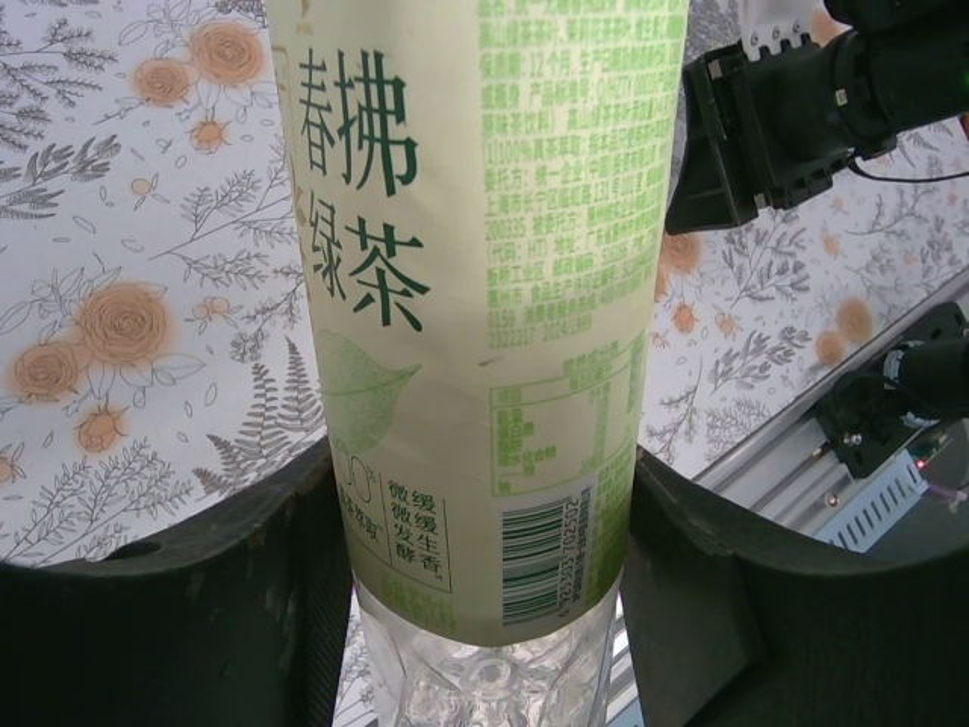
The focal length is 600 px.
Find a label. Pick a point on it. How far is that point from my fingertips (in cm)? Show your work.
Where the fingertips would meet: at (483, 439), depth ≈ 14.9 cm
Label: at (479, 144), depth ≈ 6.2 cm
Forward = object depth - fingertip depth = 6.2 - 14.9 = -8.7 cm
Right of the fingertips ≈ -0.1 cm
Down from the fingertips ≈ -4.2 cm
Distance = √(forward² + right² + down²) = √((-8.7)² + (-0.1)² + (-4.2)²) = 9.7 cm
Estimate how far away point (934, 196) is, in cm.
55.1
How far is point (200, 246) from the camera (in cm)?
33.0
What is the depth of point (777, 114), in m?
0.326
